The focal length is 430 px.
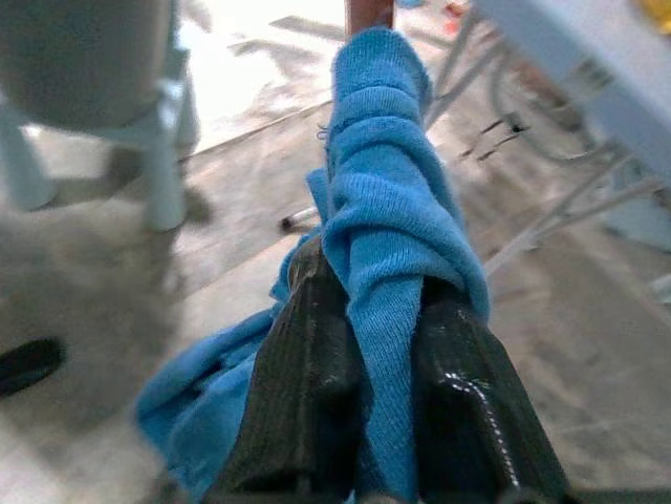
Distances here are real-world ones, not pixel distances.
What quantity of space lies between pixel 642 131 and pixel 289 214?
766 millimetres

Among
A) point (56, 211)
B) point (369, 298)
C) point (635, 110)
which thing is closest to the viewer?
point (369, 298)

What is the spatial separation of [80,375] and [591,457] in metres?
1.12

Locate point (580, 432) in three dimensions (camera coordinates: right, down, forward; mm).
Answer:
(588, 441, 1013)

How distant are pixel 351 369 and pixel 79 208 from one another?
990 mm

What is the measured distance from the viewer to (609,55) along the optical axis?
0.36 meters

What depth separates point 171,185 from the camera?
0.84 m

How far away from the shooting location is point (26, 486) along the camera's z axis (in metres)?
0.66

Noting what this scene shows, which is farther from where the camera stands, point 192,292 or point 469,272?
point 192,292

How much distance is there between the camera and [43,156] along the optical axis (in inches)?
35.61

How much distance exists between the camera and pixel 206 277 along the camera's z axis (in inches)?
35.31

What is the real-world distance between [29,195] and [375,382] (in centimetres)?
98.6

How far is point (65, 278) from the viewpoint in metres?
0.83

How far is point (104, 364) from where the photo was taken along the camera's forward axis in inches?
31.46

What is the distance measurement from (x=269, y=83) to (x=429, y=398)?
1.27 meters

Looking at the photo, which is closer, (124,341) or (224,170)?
(124,341)

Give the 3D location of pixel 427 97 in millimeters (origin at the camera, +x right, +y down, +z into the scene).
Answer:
(24, -39, 112)

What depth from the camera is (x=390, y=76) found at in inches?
3.87

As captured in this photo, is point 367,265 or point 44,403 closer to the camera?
point 367,265

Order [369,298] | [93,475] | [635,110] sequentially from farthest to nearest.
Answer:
[93,475] → [635,110] → [369,298]

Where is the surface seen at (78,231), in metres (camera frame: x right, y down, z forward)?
(-0.522, -0.032, 0.868)

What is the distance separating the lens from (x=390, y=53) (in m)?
0.10
